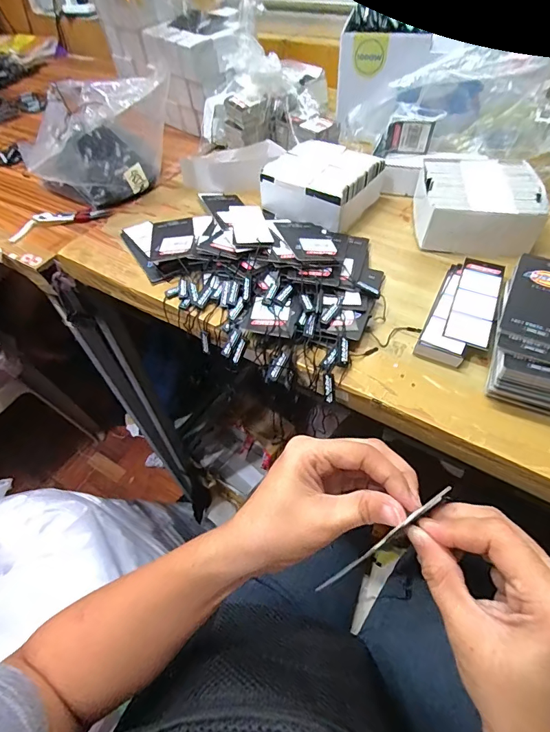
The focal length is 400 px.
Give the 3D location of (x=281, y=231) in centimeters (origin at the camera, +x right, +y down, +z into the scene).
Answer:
(0.7, -14.7, 44.2)

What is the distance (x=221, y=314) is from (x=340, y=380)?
13.6 centimetres

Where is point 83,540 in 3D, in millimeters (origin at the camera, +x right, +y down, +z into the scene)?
(-312, 285, 655)

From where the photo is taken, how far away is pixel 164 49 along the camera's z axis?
0.595 m

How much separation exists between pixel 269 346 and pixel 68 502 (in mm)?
591

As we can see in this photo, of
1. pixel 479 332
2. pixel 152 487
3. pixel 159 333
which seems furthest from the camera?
pixel 152 487

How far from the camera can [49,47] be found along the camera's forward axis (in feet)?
3.541

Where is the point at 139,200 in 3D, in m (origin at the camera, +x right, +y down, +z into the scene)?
(-0.185, -0.227, 0.550)

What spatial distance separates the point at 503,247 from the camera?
1.400 feet

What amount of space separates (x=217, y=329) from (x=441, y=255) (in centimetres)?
26.2

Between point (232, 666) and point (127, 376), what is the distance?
0.492 meters

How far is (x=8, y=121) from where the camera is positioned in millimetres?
805

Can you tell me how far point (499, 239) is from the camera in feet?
1.386

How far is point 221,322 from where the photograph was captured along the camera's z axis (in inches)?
15.34

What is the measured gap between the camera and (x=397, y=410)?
0.326 m

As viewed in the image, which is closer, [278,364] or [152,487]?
[278,364]

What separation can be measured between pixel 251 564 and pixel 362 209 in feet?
1.391

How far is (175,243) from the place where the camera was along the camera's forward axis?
0.445 metres

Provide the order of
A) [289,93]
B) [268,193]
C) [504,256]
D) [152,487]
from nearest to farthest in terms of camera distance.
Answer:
[504,256] < [268,193] < [289,93] < [152,487]

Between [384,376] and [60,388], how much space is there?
116.5cm

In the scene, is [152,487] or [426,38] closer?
[426,38]

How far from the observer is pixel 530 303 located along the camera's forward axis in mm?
329

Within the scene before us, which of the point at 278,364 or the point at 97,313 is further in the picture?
the point at 97,313
